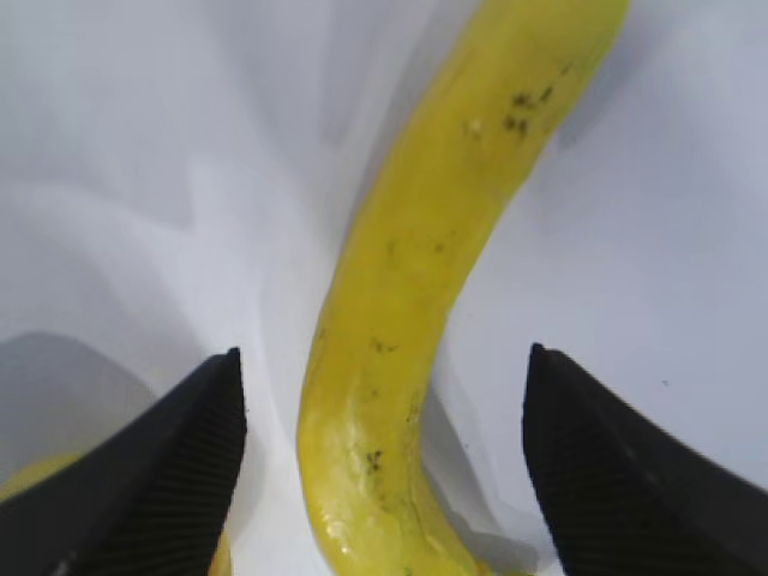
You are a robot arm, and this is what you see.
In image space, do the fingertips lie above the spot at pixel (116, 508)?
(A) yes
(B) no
(A)
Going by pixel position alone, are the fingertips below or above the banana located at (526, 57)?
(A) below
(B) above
(A)
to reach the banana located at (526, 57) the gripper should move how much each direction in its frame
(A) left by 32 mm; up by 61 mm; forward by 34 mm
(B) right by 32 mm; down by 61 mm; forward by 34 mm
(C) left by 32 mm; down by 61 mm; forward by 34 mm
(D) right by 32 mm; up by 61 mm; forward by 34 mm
(D)
